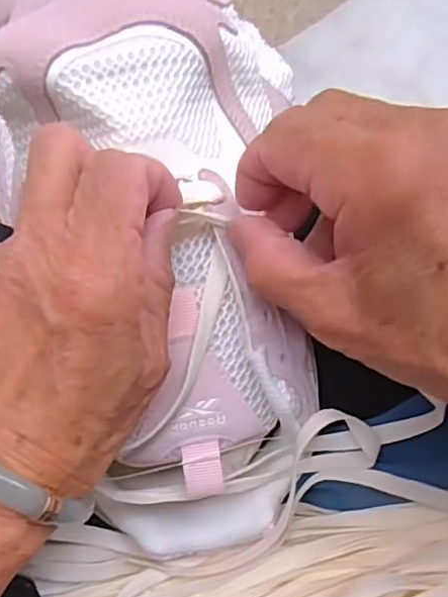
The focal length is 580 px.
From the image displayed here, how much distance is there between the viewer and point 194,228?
0.229 metres

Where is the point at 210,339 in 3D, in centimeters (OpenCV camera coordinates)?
(-0.6, 1.7, 22.7)

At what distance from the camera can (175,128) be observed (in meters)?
0.222

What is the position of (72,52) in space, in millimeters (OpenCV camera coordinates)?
(-54, -85, 212)

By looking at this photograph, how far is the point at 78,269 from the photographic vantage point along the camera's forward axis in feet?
0.528

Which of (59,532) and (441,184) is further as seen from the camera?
(59,532)

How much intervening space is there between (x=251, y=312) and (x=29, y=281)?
0.289ft

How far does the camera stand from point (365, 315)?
178 millimetres

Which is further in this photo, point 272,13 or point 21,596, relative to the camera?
point 272,13

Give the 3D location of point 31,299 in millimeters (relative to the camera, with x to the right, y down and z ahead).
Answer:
(-55, 1, 162)

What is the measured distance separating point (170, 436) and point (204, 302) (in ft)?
0.178

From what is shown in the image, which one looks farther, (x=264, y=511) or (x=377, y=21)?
(x=377, y=21)

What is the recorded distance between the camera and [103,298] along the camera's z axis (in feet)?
0.527

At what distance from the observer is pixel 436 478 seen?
0.250 m

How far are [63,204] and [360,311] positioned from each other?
9.4 centimetres

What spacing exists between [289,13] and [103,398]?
0.660m

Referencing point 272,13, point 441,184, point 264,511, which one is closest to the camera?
point 441,184

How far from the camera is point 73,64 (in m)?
0.211

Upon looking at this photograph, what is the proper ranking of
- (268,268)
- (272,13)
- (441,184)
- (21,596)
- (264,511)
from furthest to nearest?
1. (272,13)
2. (264,511)
3. (21,596)
4. (268,268)
5. (441,184)

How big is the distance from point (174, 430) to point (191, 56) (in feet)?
0.460

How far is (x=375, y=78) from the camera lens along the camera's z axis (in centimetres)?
71.4

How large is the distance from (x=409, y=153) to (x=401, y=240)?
0.072 feet

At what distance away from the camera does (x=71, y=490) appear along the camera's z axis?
0.173 meters
